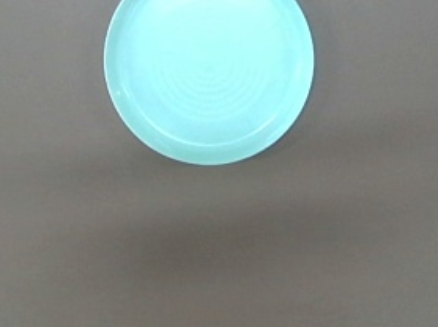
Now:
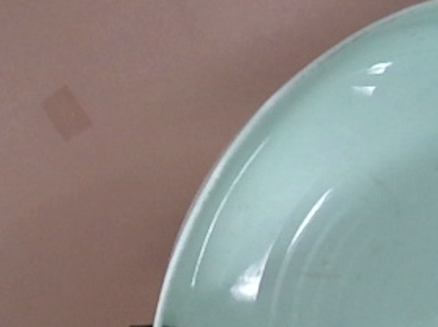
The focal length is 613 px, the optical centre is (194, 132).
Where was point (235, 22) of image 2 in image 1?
out of view
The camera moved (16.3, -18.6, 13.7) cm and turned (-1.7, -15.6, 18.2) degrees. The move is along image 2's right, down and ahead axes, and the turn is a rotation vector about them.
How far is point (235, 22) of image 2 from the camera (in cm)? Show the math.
In image 1: out of view, so can't triangulate
Estimated depth ≈ 33.4 cm
